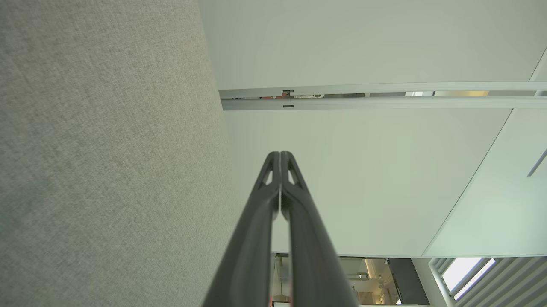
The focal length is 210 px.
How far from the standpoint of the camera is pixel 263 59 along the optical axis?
618mm

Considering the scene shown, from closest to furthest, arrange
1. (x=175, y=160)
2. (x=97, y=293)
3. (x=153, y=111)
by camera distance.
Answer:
(x=97, y=293)
(x=153, y=111)
(x=175, y=160)

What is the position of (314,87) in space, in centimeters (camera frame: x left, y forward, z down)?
(-12.6, 65.9, -18.7)

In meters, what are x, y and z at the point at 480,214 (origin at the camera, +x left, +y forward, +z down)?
(-0.944, 0.911, 0.316)

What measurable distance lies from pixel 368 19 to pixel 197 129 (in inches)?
21.65

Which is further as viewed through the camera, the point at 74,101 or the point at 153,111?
the point at 153,111

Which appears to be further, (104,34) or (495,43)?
(495,43)

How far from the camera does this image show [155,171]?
0.207 m

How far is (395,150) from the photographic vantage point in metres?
0.757

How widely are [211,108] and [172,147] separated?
0.414ft

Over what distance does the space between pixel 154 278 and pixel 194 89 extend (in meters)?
0.229

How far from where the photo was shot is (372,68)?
0.619m

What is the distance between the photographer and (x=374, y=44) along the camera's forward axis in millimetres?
582

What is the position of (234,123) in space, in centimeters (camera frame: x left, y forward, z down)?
(14.6, 75.5, -8.4)

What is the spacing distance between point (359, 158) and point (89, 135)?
0.790m

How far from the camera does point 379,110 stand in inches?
26.83

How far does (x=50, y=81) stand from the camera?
117mm

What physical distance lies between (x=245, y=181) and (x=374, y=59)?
2.171ft

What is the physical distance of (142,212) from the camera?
0.190 metres

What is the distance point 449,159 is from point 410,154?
0.506ft

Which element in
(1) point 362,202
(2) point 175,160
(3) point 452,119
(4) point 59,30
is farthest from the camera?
(1) point 362,202

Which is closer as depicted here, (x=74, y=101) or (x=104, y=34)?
(x=74, y=101)

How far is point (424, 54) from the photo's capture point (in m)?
0.586
